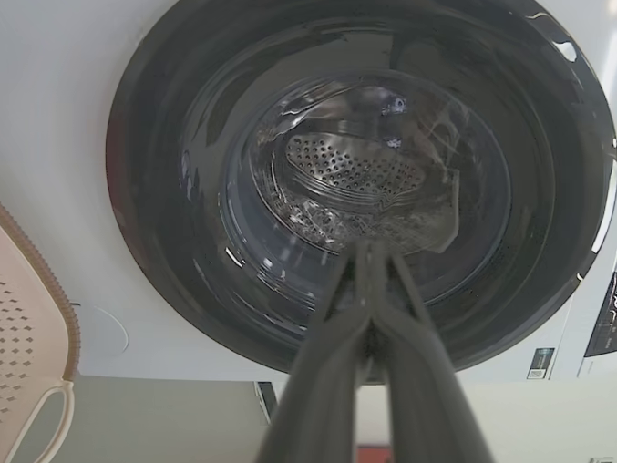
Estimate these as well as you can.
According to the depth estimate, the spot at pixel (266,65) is 37 centimetres from the camera.
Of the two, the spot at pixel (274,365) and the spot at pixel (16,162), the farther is the spot at pixel (274,365).
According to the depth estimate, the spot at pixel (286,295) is 54 centimetres from the camera.
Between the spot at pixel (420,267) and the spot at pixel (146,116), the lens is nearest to the spot at pixel (146,116).
